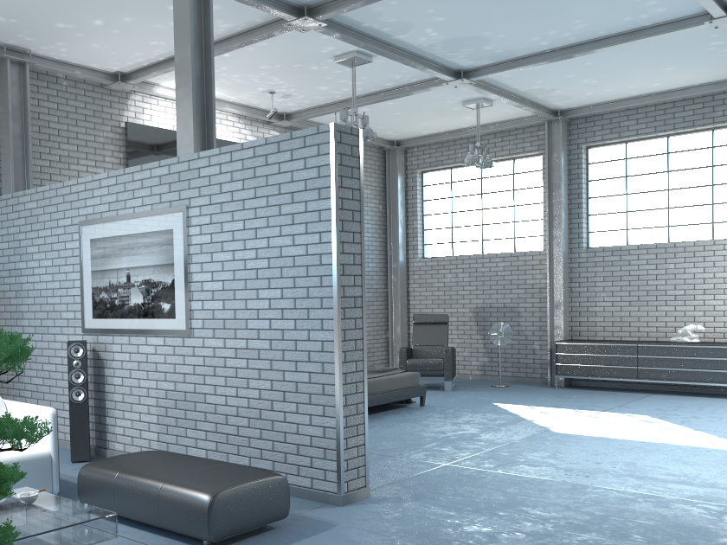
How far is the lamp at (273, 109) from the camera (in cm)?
979.7
